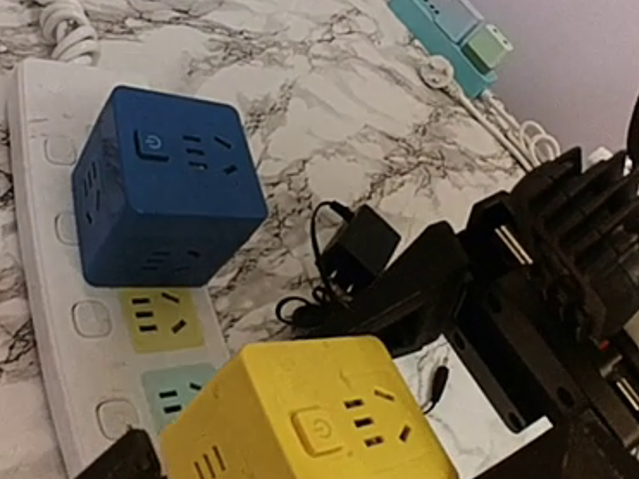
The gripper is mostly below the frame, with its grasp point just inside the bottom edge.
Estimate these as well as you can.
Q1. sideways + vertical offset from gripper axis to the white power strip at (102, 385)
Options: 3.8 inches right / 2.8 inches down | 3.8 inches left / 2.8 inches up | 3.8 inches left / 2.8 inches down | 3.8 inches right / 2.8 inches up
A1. 3.8 inches left / 2.8 inches down

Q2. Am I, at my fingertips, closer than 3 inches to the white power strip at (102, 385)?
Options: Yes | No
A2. No

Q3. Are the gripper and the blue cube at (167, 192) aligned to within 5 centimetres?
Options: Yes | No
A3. No

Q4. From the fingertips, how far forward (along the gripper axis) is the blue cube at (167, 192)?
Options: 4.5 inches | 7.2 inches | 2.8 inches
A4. 4.5 inches

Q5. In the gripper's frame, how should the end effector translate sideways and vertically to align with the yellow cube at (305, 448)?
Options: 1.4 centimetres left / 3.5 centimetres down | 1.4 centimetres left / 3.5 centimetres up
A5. 1.4 centimetres left / 3.5 centimetres down

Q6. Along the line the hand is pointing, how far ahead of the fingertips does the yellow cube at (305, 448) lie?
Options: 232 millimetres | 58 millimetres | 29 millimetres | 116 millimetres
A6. 29 millimetres

